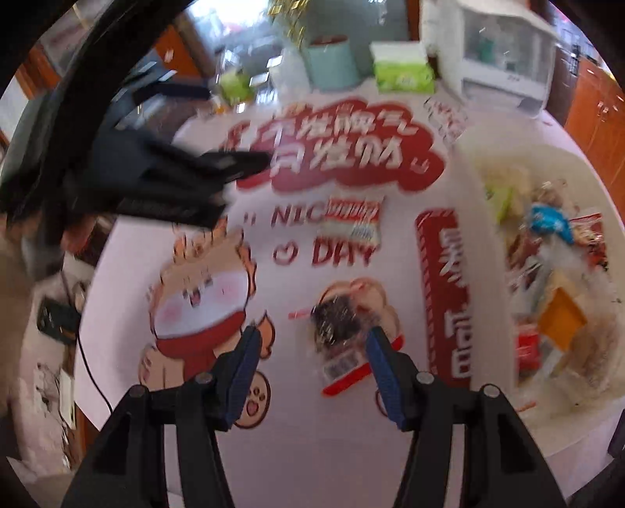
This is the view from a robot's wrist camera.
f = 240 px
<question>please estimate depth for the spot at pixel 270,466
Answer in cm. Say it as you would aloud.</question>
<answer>Seventeen centimetres</answer>
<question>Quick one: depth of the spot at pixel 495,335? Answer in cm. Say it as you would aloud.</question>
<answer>Seventeen centimetres</answer>
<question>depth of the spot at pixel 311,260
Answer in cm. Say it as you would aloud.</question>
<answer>Twenty-six centimetres</answer>
